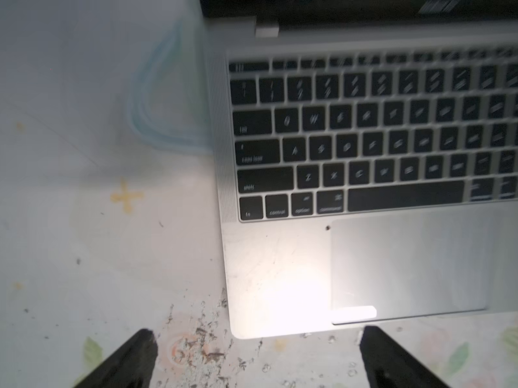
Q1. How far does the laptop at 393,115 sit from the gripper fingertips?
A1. 15.9 centimeters

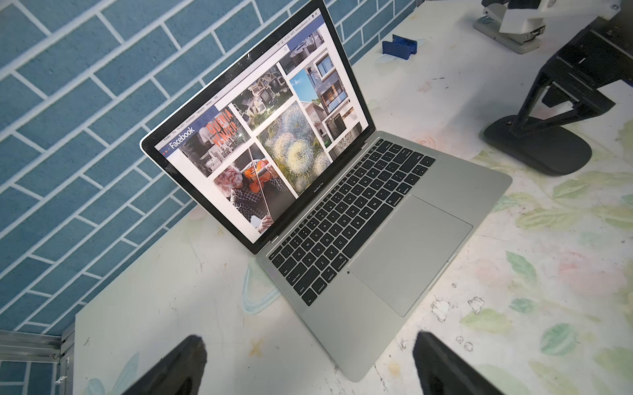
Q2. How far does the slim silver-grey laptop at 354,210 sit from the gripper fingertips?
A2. 25.9 centimeters

